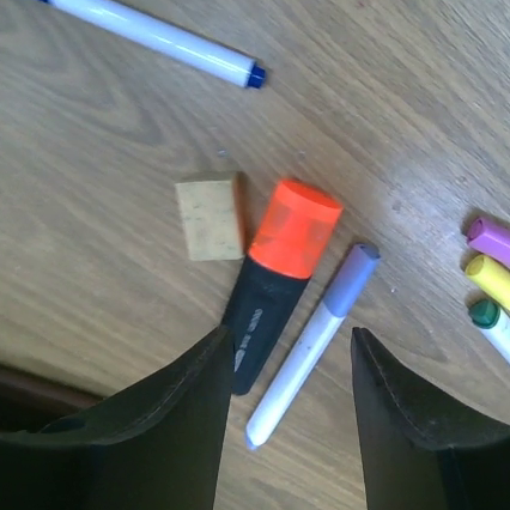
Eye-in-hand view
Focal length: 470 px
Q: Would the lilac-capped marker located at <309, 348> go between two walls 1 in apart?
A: yes
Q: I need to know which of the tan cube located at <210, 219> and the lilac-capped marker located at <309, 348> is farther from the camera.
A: lilac-capped marker
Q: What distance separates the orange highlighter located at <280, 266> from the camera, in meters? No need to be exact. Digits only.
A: 0.18
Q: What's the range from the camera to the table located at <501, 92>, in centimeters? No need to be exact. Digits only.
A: 16
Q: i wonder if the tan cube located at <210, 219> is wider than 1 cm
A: yes
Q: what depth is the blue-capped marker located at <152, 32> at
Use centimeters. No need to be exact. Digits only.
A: 15
